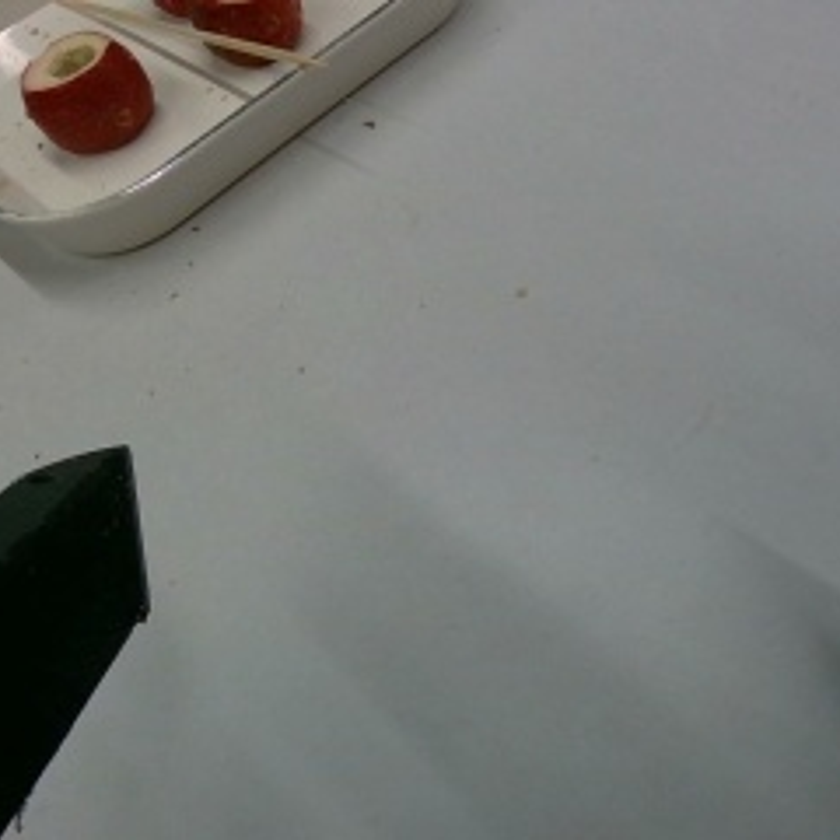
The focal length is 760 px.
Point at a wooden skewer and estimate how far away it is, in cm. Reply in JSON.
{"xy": [246, 47], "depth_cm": 20.2}
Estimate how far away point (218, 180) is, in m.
0.18
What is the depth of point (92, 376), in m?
0.16
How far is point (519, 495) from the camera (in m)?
0.13
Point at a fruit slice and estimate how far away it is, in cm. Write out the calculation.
Position in the image: (89, 85)
Opposite edges: (47, 52), (133, 138)
Apparent size = sqrt((133 - 47)^2 + (138 - 52)^2) = 122 px
True size ≈ 3.0 cm
Depth = focal length * true size / apparent size = 760 * 3.0 / 122 = 18.7 cm
